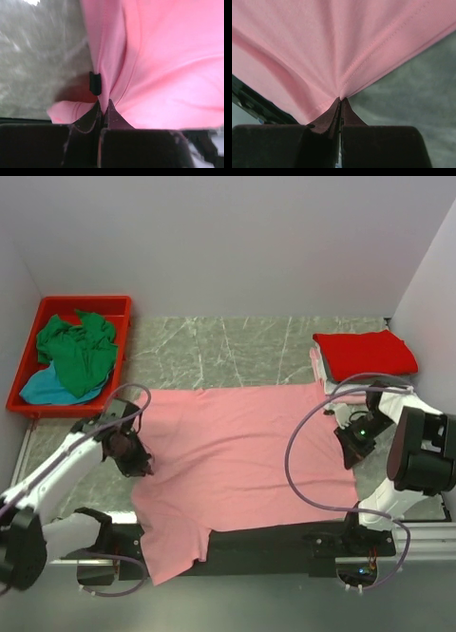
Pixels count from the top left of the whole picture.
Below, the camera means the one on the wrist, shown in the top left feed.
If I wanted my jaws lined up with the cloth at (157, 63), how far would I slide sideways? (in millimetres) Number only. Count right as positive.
70
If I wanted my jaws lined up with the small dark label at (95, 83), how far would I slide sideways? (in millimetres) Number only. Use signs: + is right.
-13
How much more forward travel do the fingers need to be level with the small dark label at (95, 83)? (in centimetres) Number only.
1.8
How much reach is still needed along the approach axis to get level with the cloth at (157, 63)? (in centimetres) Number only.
6.5
